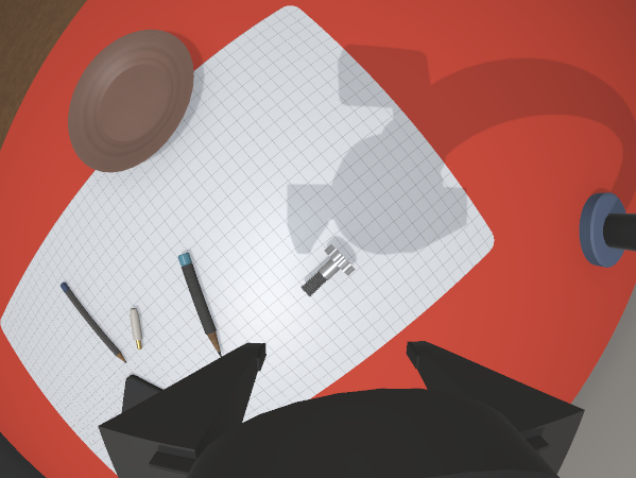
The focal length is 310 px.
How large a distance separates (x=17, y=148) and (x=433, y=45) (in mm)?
509

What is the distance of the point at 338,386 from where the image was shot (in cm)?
28.0

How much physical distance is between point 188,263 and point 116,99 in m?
0.19

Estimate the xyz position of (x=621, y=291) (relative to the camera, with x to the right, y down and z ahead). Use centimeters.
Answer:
(42.2, 7.0, 28.3)

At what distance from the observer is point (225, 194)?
265 mm

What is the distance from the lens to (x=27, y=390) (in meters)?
0.28

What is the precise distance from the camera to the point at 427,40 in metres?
0.26

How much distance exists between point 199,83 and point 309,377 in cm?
30.0

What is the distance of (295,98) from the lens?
26.1 centimetres

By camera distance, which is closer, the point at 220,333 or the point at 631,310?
the point at 220,333

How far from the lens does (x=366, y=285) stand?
0.893ft

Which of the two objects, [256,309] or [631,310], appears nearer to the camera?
[256,309]

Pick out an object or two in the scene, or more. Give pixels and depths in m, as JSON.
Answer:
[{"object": "plug", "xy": [136, 327], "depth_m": 0.262}, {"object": "marker", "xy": [199, 300], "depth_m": 0.259}, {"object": "bolt", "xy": [327, 271], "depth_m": 0.250}, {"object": "plate", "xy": [130, 100], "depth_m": 0.253}, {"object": "pencil", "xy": [91, 322], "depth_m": 0.263}]

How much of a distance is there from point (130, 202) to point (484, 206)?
1.125 feet

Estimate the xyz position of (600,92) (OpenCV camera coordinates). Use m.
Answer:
(0.382, -0.200, 0.266)

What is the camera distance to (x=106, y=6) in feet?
0.81

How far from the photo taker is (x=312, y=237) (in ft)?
0.88
